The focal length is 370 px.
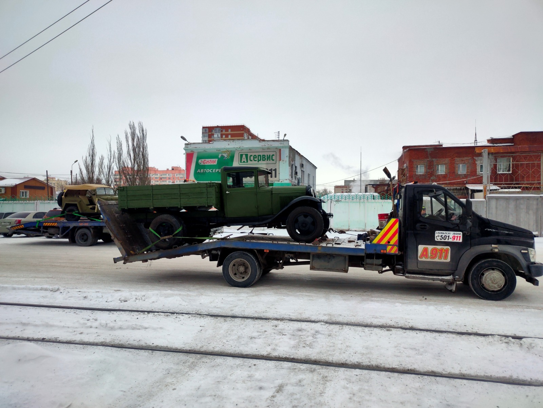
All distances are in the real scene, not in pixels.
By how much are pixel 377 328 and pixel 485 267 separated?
10.1ft

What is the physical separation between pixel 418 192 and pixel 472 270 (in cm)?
184

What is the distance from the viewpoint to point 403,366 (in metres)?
4.32

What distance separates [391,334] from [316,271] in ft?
16.7

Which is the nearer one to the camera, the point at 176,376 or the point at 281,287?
the point at 176,376

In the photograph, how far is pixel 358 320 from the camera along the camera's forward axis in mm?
5945

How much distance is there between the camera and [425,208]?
7.40m

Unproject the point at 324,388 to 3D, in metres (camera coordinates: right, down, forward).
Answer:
(0.56, 1.92, 3.82)

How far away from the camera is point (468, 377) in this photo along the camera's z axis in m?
4.05

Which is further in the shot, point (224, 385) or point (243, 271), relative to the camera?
point (243, 271)

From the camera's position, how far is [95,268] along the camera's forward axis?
11.0 meters

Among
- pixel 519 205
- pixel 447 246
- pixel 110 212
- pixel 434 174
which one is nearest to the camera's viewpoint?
pixel 447 246

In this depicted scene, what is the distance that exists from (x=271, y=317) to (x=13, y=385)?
3541mm

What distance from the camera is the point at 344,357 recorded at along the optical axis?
456cm

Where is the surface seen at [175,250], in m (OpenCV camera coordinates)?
(-2.29, 1.10, 8.72)

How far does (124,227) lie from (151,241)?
762 mm

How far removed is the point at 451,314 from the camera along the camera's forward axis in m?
6.25

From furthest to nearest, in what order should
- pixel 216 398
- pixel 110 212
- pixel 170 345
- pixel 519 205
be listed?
1. pixel 519 205
2. pixel 110 212
3. pixel 170 345
4. pixel 216 398

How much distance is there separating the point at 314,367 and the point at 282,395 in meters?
0.76

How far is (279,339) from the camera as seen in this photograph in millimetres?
5156

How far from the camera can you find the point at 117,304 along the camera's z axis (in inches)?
267

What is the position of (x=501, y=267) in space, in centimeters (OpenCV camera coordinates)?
(447, 123, 711)
